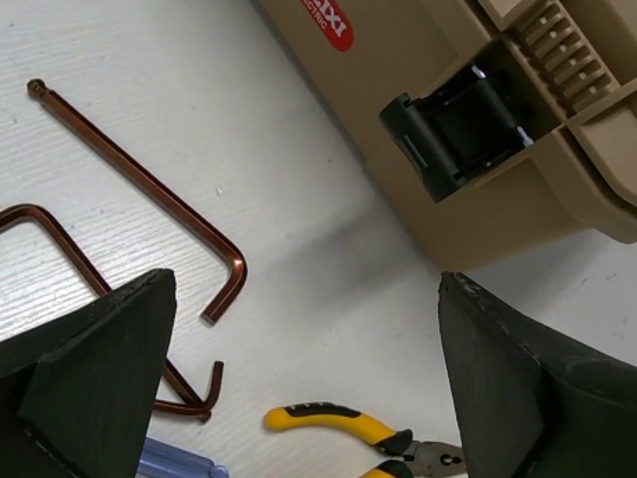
Question: Is the spot at pixel (121, 449) less than 8 cm away from where the picture was taken? Return JSON.
Answer: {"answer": false}

Question: Am I right that the toolbox seen at (557, 134) is closer to the camera than the blue-tipped screwdriver seen at (181, 470), or not? Return JSON.
Answer: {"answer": true}

Question: Tell me the distance between the camera and the spot at pixel (217, 6). I need it in centimeters. Return JSON.
Answer: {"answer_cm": 40.4}

Question: How far away does the spot at pixel (502, 317) sit from the point where this was shot? I need it in centimeters. Return JSON.
Answer: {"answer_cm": 10.7}

Question: How far into the scene is the spot at pixel (505, 475), counting from the camera? I need it in centimeters. Return JSON.
Answer: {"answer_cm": 9.4}

Question: Tell me the distance between the camera and the spot at pixel (601, 396). I need it in centimeters. Return JSON.
Answer: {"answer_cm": 6.5}

